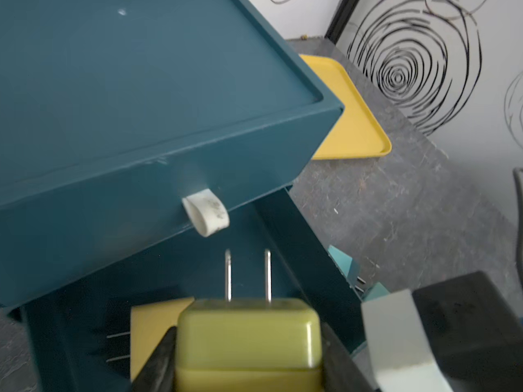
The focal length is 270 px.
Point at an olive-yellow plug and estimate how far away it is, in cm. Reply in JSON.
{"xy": [248, 341], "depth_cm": 7.4}
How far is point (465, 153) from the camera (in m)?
0.60
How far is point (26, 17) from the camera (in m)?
0.13
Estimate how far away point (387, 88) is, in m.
0.70
